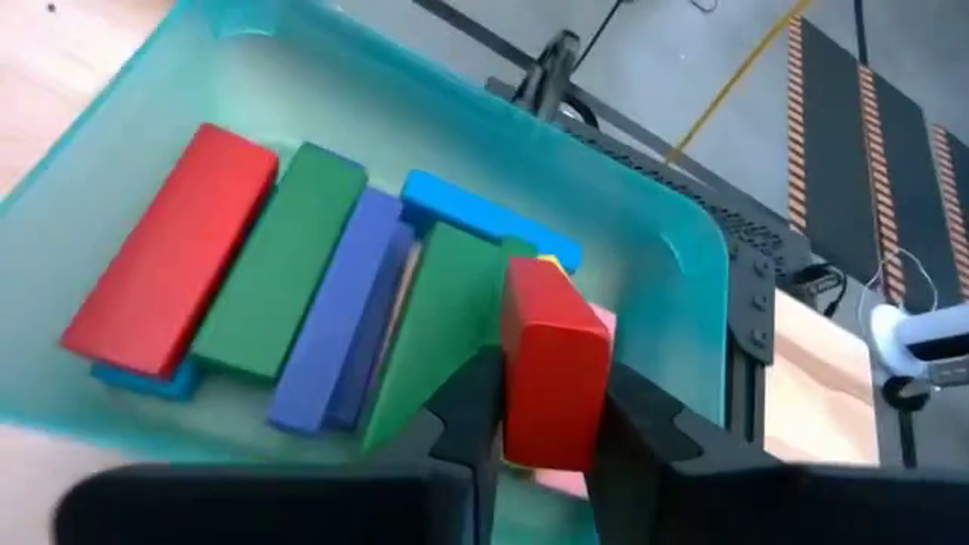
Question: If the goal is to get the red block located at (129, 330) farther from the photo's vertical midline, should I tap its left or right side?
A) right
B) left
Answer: A) right

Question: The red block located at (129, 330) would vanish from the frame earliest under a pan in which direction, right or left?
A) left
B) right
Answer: B) right

